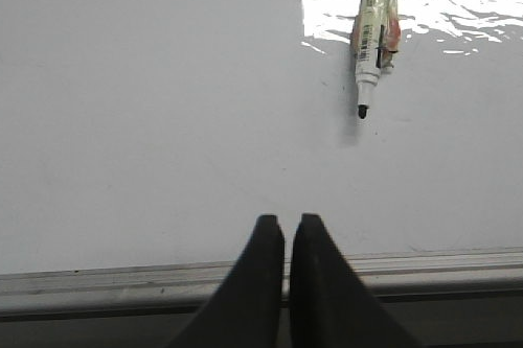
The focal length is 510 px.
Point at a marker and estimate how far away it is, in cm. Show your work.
Position in the image: (372, 22)
Opposite edges: (359, 14), (388, 17)
Apparent size = sqrt((388 - 359)**2 + (17 - 14)**2) = 29 px
True size ~ 1.7 cm
Depth = focal length * true size / apparent size = 510 * 1.7 / 29 = 29.9 cm
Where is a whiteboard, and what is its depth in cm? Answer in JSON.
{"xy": [154, 94], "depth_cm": 31.3}
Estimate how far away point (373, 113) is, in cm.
31.1
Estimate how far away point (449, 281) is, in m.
0.28
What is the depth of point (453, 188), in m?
0.30
